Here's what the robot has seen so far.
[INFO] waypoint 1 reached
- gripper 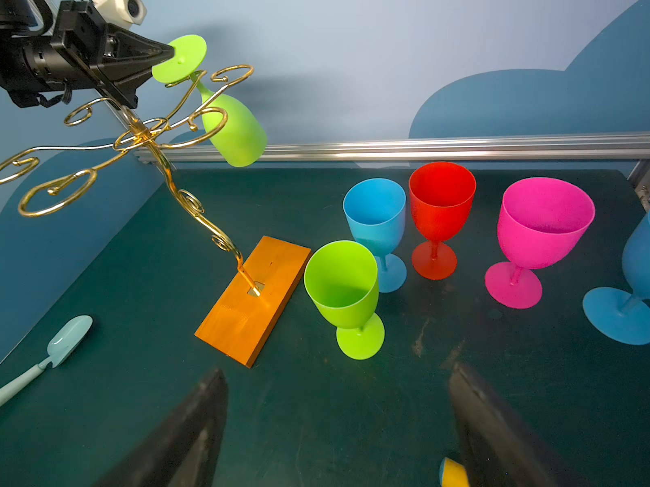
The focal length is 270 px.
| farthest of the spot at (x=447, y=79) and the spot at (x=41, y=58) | the spot at (x=447, y=79) |
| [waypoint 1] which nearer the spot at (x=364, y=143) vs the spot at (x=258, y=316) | the spot at (x=258, y=316) |
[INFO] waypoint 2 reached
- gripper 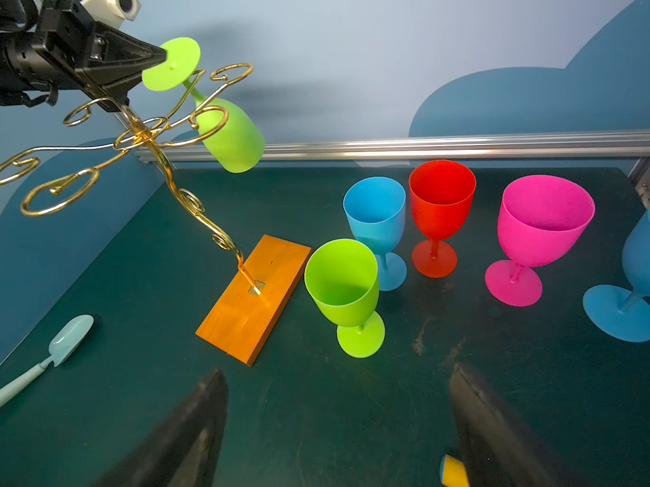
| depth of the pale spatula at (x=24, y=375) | 53 cm |
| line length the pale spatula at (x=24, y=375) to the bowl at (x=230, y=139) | 57 cm |
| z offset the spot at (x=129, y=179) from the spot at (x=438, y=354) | 42 cm |
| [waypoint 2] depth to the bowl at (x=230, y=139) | 38 cm |
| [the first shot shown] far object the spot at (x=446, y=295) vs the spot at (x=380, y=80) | the spot at (x=380, y=80) |
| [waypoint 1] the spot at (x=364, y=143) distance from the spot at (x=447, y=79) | 20 cm |
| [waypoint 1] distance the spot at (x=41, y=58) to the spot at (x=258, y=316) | 41 cm |
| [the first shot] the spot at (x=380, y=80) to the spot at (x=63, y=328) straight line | 78 cm |
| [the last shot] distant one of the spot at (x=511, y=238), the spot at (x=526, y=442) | the spot at (x=511, y=238) |
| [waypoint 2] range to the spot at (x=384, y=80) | 51 cm |
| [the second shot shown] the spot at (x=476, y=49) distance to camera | 43 cm |
